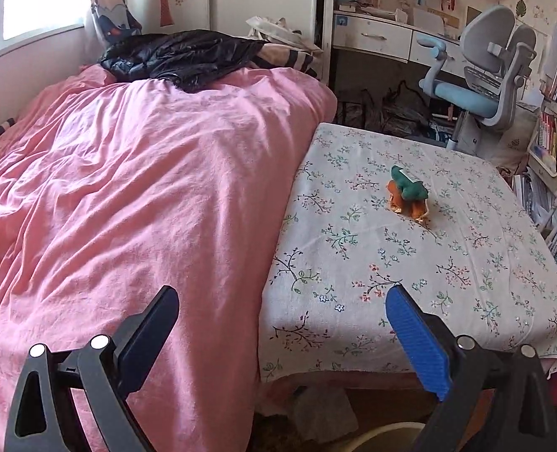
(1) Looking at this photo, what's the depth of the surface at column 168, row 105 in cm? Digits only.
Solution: 46.0
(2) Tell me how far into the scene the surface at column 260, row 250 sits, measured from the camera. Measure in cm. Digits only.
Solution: 27.7
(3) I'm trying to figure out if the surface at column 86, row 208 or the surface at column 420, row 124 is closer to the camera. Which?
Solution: surface at column 86, row 208
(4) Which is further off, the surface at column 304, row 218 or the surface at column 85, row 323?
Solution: surface at column 304, row 218
